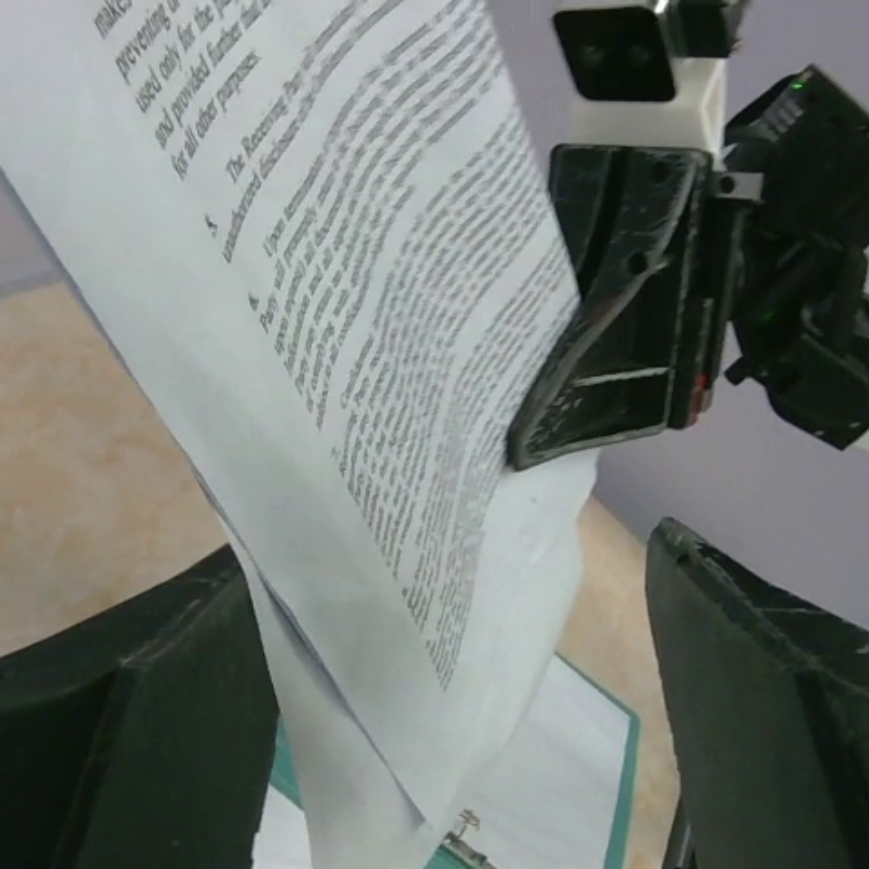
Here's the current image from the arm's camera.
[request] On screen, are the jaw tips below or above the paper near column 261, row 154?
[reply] below
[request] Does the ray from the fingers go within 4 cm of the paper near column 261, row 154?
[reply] no
